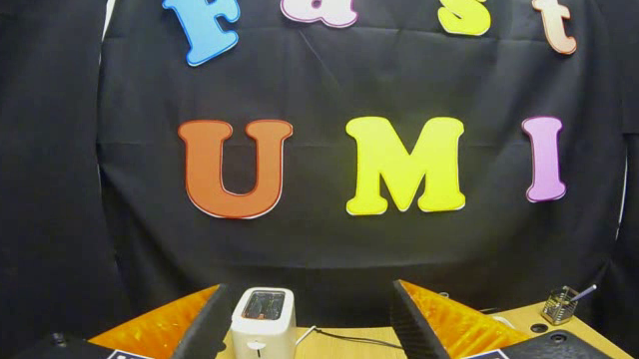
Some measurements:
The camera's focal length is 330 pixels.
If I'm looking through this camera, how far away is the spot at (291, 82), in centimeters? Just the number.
68.6
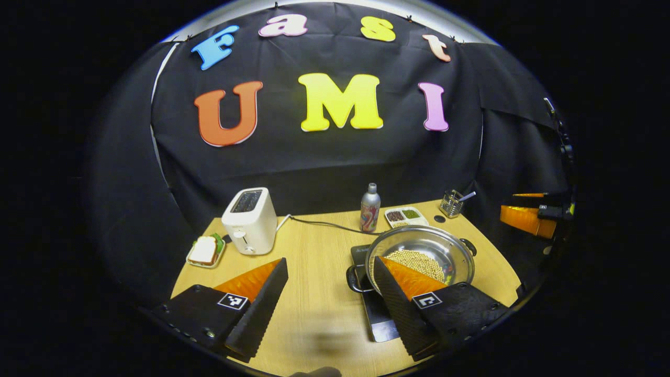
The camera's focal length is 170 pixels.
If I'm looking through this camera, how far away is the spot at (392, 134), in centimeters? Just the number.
65.7
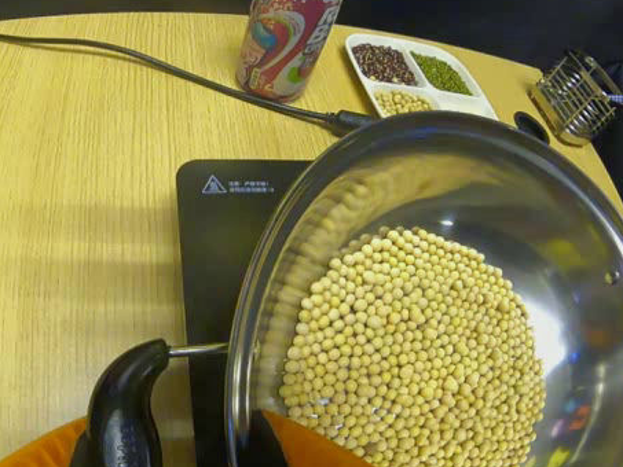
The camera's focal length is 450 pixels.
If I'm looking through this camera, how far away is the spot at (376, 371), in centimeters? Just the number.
19.6
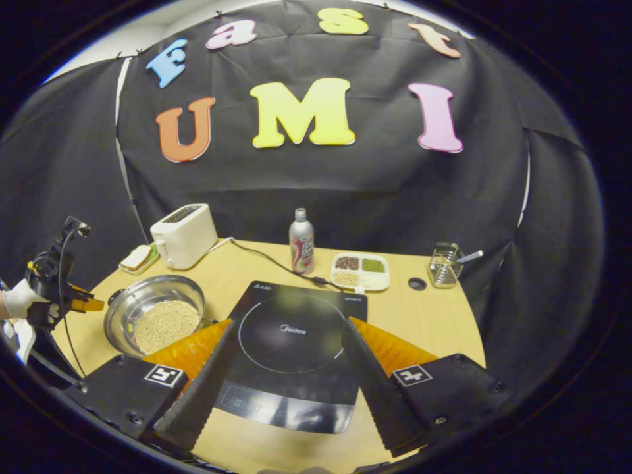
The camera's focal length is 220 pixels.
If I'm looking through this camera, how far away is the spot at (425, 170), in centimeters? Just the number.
61.1
